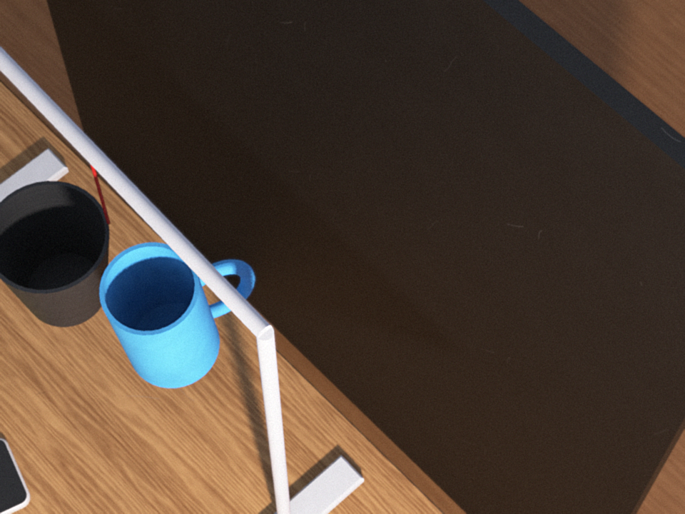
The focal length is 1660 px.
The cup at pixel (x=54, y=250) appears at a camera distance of 1.29 m.
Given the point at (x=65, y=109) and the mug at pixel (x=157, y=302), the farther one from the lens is the point at (x=65, y=109).
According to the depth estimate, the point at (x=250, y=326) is 1.05 m from the camera.
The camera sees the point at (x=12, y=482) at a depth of 1.47 m.
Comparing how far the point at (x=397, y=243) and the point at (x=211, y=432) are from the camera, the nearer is the point at (x=211, y=432).
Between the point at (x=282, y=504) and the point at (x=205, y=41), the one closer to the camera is the point at (x=282, y=504).
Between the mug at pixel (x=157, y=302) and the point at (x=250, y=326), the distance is 0.15 m.
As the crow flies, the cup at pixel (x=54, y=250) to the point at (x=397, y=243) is 0.57 m.
